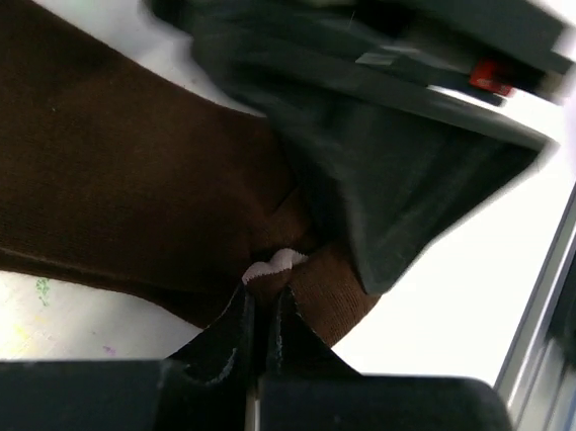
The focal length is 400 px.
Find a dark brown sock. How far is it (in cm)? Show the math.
Position in the image: (109, 179)
Opposite edges: (97, 286), (153, 75)
Apparent size = √((153 − 97)² + (286 − 75)²) = 218 px
Real size ≈ 8.0 cm
Distance from the camera = focal length × real size ÷ apparent size = 400 × 8.0 ÷ 218 = 14.7 cm
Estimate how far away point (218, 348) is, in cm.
8.6
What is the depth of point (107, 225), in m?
0.133
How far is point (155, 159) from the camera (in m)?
0.145
